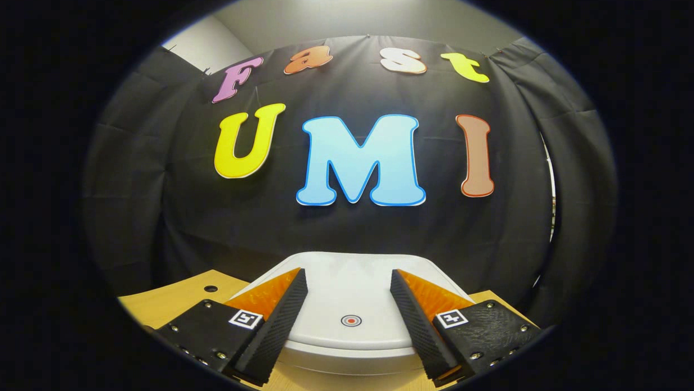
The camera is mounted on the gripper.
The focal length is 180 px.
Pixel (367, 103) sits 47.8 cm from the camera.
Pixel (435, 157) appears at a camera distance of 44.4 cm.
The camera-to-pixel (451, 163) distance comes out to 43.9 cm.
